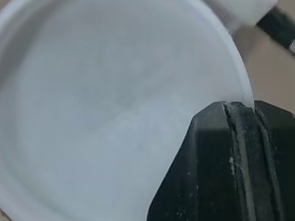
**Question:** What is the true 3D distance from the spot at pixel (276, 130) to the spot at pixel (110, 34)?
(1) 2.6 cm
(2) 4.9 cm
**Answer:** 2

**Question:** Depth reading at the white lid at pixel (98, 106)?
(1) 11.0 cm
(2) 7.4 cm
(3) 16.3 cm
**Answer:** 1

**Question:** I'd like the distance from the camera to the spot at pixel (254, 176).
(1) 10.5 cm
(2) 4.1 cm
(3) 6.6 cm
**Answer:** 3

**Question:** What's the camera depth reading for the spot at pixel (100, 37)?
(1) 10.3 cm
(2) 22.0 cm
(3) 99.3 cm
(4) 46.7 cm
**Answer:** 1

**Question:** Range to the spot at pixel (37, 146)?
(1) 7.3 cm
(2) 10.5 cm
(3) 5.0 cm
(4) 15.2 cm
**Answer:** 2

